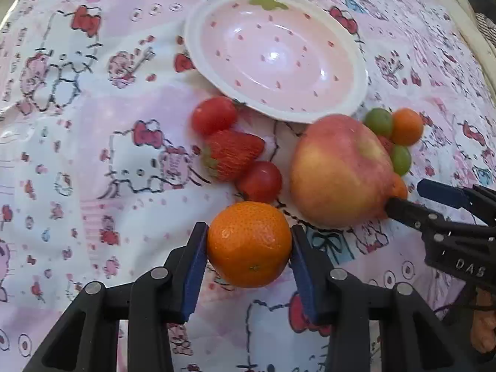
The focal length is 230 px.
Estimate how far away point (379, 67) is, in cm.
24.9
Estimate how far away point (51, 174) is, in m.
0.126
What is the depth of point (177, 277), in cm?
7.4
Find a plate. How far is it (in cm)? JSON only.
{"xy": [270, 50], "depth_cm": 22.4}
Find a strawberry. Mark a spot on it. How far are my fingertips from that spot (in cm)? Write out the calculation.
Where the fingertips would meet: pixel (247, 232), depth ~ 13.1 cm
Strawberry: pixel (228, 151), depth ~ 14.6 cm
Forward = object depth - fingertip depth = 14.6 - 13.1 = 1.5 cm
Right of the fingertips ~ -1.2 cm
Down from the fingertips ~ -4.9 cm
Total distance = sqrt(forward**2 + right**2 + down**2) = sqrt(1.5**2 + (-1.2)**2 + (-4.9)**2) = 5.3 cm
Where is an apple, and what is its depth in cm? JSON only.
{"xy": [342, 169], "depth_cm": 12.7}
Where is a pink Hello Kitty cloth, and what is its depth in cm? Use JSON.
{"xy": [84, 174], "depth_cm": 13.4}
